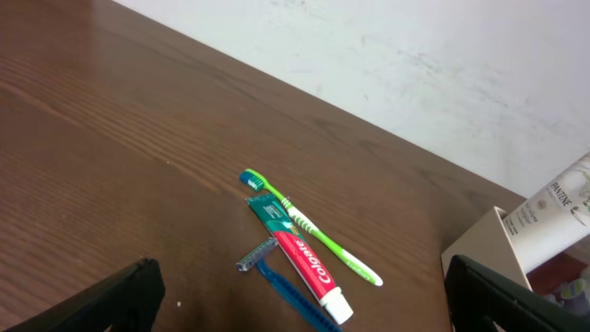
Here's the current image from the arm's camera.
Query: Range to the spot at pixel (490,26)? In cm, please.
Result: Close to 46.7 centimeters.
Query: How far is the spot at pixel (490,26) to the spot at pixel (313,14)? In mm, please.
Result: I'd say 284 millimeters.
